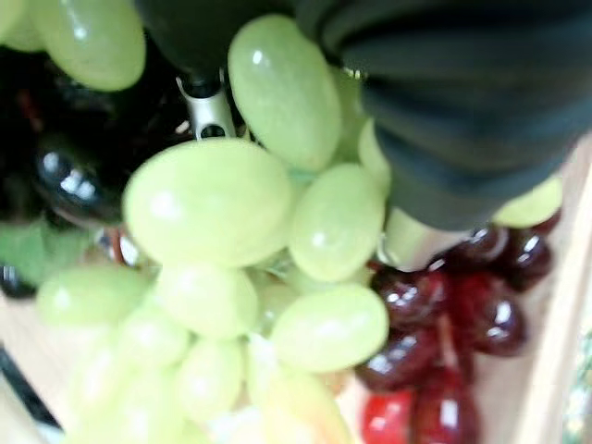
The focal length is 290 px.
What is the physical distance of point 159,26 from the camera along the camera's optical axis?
0.06 m

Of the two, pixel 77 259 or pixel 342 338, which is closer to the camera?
pixel 342 338

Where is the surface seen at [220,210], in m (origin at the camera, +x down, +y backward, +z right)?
(-0.007, -0.074, -0.021)

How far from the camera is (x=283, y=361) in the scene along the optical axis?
9.1cm

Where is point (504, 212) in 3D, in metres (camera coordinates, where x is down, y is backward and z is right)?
(-0.008, -0.089, 0.062)

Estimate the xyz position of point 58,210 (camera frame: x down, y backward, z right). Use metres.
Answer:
(-0.008, -0.085, -0.071)

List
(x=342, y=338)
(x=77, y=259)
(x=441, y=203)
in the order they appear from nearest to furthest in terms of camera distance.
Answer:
(x=441, y=203) → (x=342, y=338) → (x=77, y=259)

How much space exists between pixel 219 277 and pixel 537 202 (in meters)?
0.10

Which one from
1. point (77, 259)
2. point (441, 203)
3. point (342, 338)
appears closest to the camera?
point (441, 203)

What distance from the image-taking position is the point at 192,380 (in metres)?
0.10

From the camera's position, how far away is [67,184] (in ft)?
0.26

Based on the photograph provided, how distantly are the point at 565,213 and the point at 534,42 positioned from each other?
104 millimetres

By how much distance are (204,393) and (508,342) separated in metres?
0.10

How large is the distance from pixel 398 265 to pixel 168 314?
0.07 m

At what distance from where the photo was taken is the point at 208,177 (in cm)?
7.4

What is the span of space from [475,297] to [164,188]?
9.7 cm

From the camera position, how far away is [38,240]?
4.23 inches

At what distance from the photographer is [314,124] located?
0.07 meters

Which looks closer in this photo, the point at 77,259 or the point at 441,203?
the point at 441,203

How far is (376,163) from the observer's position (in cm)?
7.2

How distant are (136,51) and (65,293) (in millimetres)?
80

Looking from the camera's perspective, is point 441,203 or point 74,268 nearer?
point 441,203

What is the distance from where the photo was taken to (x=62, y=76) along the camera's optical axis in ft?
0.26
